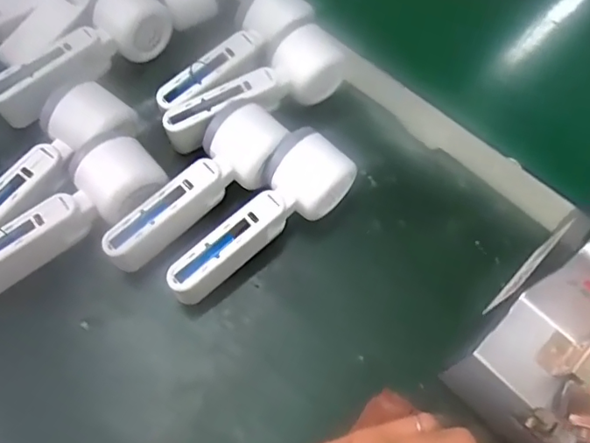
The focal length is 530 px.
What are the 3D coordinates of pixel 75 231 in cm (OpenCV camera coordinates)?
(-16.2, 0.7, 38.9)

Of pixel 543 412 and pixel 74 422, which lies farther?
pixel 74 422

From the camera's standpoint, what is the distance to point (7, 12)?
1.534 feet

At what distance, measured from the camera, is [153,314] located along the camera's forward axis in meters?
0.391

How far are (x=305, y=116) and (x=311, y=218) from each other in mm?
107

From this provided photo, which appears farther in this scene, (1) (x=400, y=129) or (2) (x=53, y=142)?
(1) (x=400, y=129)

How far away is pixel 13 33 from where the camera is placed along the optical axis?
1.489 ft

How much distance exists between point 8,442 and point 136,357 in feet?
0.326

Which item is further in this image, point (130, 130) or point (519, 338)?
point (130, 130)

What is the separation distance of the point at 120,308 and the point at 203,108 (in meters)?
0.171

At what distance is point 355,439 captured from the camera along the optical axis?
0.301 m

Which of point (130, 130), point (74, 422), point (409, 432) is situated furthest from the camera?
point (130, 130)

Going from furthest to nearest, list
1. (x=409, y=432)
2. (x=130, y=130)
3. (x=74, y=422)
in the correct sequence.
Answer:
(x=130, y=130)
(x=74, y=422)
(x=409, y=432)

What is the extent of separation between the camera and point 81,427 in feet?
1.197

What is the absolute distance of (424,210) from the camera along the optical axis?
1.443ft

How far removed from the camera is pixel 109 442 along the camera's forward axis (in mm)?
361

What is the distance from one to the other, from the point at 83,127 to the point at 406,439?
1.080ft

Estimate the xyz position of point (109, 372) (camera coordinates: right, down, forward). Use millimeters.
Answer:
(-133, 108, 378)

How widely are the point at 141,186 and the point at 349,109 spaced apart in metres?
0.200

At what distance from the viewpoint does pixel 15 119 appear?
43.2 cm

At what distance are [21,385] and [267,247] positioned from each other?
20.1cm

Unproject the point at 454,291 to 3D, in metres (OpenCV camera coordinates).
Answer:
(0.126, 0.055, 0.416)

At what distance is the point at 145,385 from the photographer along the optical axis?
0.373 metres
